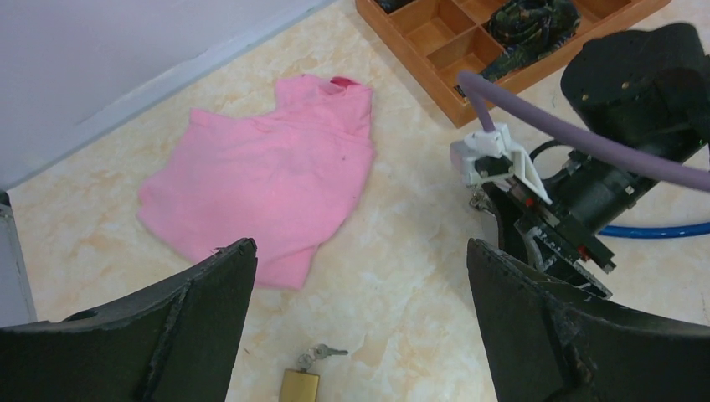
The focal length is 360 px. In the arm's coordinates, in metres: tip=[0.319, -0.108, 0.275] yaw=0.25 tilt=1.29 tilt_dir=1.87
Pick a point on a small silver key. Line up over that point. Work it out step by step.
Small silver key: at (324, 351)
Where the gripper would land: (401, 317)
Gap right in the picture: about -0.083 m
Gap up in the picture: about -0.033 m
Picture right, in the arm's axes = (cos(yaw), sin(yaw)) = (cos(0.25), sin(0.25)) = (0.969, 0.247)
Picture up, in the arm's axes = (-sin(yaw), cos(yaw)) = (-0.247, 0.969)
Move = gap right * picture right + gap up * picture up = -0.083 * (0.969, 0.247) + (-0.033) * (-0.247, 0.969) = (-0.072, -0.052) m
Target = tip + move = (0.319, -0.108) + (-0.072, -0.052) = (0.247, -0.160) m
Length of the move = sqrt((-0.072)^2 + (-0.052)^2) = 0.089 m
Already lined up (within 0.02 m)? 0.089 >= 0.02, so no
